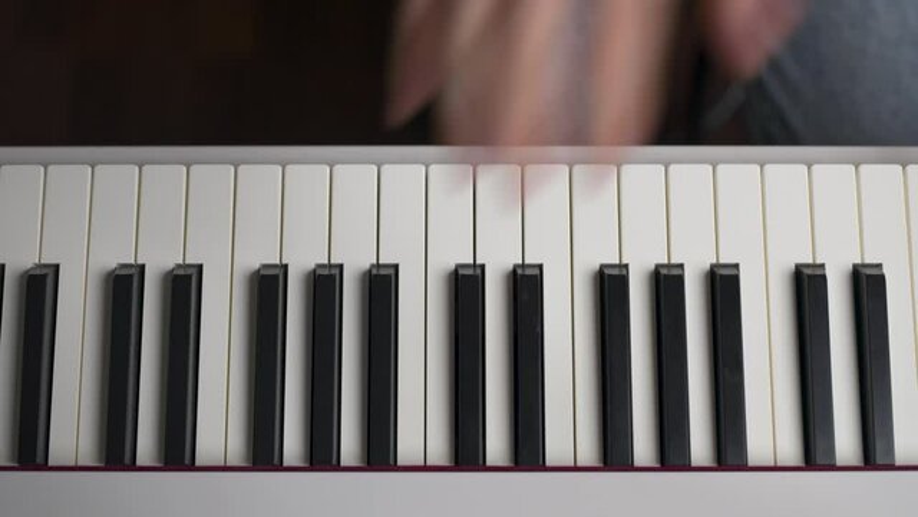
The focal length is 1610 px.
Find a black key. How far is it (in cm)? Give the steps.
Position in the image: (38, 364)
Edge pixels: (32, 464), (43, 264)
Size in pixels = sqrt((43 - 32)^2 + (464 - 264)^2) = 200 px
Real size ≈ 9.6 cm
Distance from the camera = focal length * real size / size in pixels = 1610 * 9.6 / 200 = 77.3 cm
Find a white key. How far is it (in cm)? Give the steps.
Position in the image: (783, 297)
Edge pixels: (786, 165), (786, 464)
Size in pixels = 464 - 165 = 299 px
Real size ≈ 14.5 cm
Distance from the camera = focal length * real size / size in pixels = 1610 * 14.5 / 299 = 78.1 cm
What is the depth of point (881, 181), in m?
0.79
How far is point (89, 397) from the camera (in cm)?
77.9
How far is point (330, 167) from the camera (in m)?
0.80
